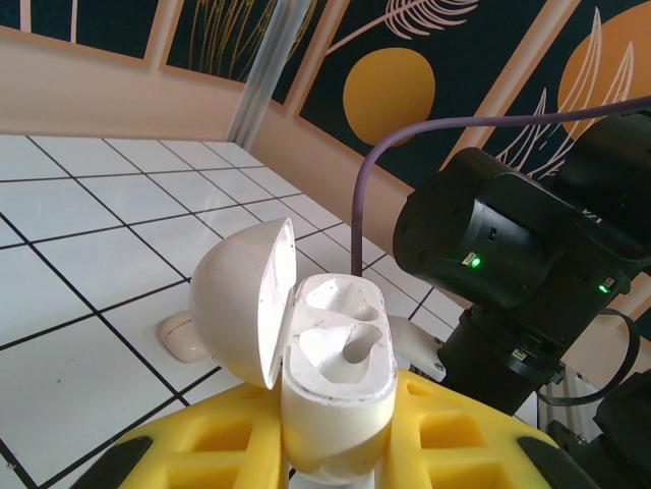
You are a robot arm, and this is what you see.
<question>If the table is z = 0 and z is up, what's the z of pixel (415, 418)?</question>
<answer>Its height is 8.7 inches.</answer>
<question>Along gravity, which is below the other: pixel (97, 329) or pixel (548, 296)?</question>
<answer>Pixel (97, 329) is lower.</answer>
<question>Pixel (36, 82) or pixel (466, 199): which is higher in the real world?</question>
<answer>It's pixel (466, 199).</answer>
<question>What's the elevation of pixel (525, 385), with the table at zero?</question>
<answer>Its height is 6.2 inches.</answer>
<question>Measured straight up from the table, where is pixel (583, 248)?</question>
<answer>It's 9.5 inches up.</answer>
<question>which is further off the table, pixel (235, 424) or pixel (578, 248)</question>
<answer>Pixel (578, 248) is higher.</answer>
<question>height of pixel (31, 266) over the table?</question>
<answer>It's 0.0 inches up.</answer>
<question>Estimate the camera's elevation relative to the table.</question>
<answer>The camera is at 10.4 inches.</answer>
